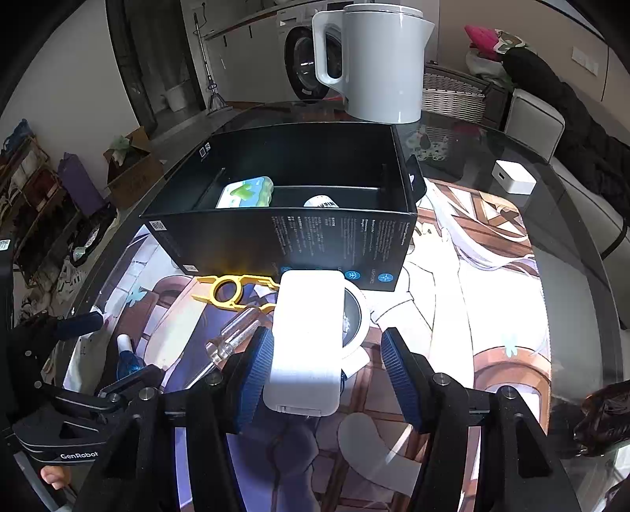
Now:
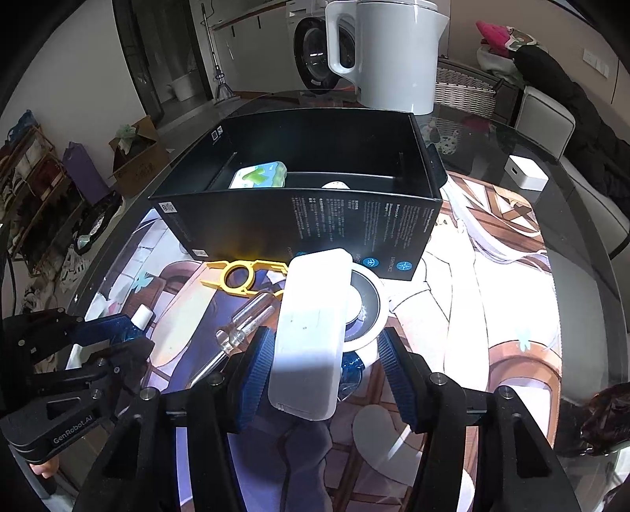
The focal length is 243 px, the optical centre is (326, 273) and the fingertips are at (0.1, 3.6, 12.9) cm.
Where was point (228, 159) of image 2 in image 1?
[217, 174]
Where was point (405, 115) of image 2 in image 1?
[387, 127]
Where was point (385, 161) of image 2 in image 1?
[370, 172]
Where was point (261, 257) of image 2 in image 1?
[248, 272]
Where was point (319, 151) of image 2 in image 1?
[304, 165]
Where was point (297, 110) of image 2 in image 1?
[283, 125]
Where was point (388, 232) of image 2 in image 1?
[366, 246]
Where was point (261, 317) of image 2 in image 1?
[247, 331]
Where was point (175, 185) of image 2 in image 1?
[165, 202]
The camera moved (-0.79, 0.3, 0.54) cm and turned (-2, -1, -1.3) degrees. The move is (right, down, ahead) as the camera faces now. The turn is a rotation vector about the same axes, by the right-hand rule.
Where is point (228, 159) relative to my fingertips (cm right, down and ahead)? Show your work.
In image 1: (217, 174)
Lens distortion: too large to triangulate
Depth by eye ~ 20.7 cm
Right of the camera ~ -9.7 cm
Down from the camera ~ -11.3 cm
Offset = (right, down, depth) - fingertips = (-9.7, -11.3, 20.7) - (0.1, 3.6, 12.9) = (-9.8, -14.9, 7.8) cm
Between the fingers? no
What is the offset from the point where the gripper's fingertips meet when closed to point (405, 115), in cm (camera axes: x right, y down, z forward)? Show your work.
In image 1: (387, 127)
Lens distortion: too large to triangulate
Depth by eye ~ 15.9 cm
Right of the camera ~ 6.4 cm
Down from the camera ~ -12.8 cm
Offset = (right, down, depth) - fingertips = (6.4, -12.8, 15.9) - (0.1, 3.6, 12.9) = (6.3, -16.4, 3.0) cm
Between the fingers? no
